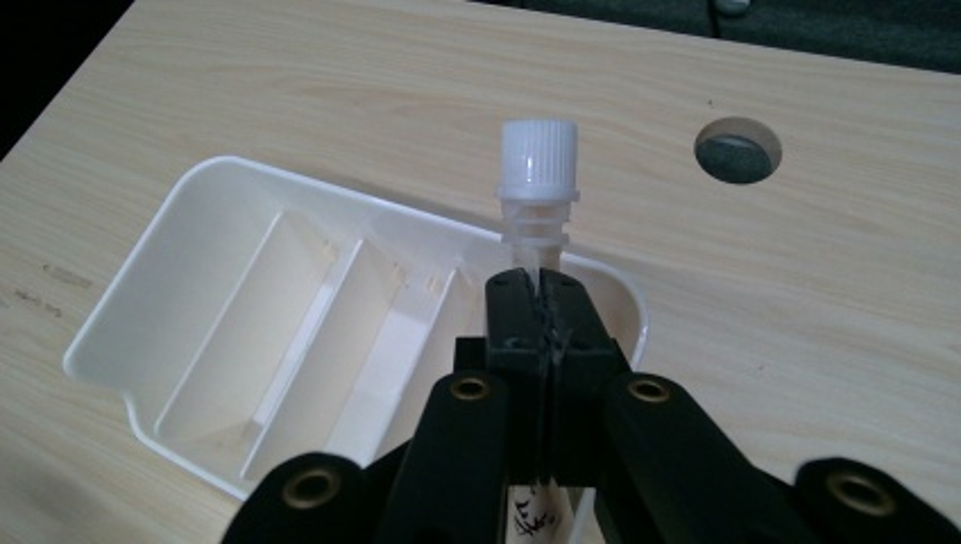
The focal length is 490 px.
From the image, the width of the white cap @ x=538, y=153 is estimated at 1.7 cm.
